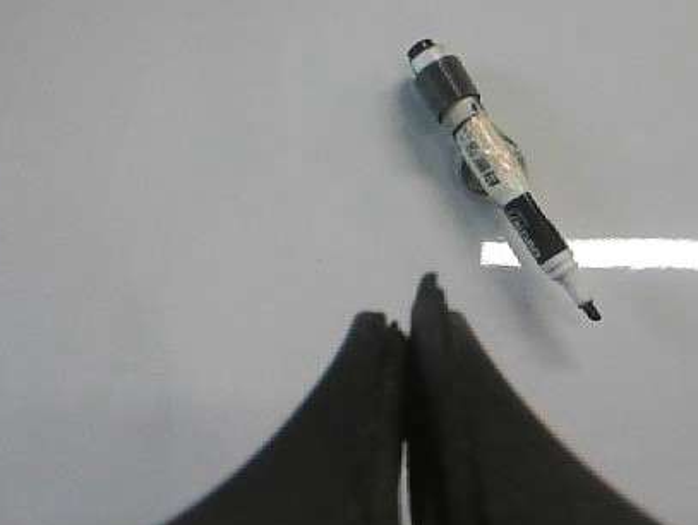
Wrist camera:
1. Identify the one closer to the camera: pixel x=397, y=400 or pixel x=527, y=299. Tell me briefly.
Pixel x=397, y=400, by the look of it.
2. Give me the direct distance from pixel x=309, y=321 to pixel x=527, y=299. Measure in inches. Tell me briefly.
Approximately 3.7 inches.
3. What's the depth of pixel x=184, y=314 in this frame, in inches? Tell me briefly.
14.7 inches, roughly.
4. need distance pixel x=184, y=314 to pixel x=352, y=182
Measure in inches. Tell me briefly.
Roughly 3.6 inches in a straight line.
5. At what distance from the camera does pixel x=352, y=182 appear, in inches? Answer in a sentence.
The camera is 14.6 inches from pixel x=352, y=182.
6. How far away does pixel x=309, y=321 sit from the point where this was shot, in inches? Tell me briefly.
Roughly 14.5 inches from the viewpoint.
